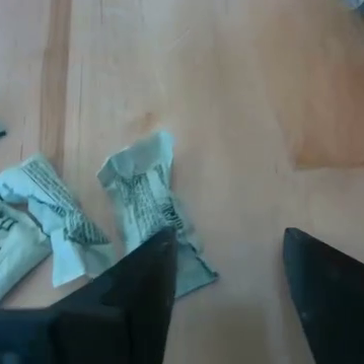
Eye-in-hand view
To get my fingers lined up with the crumpled packet at (143, 192), which way and how far do I move sideways?
[a] left: 3 centimetres
[b] right: 3 centimetres
a
How far does the crumpled packet at (143, 192) lie from the point of view of this shot?
[a] 24 centimetres
[b] 12 centimetres
b
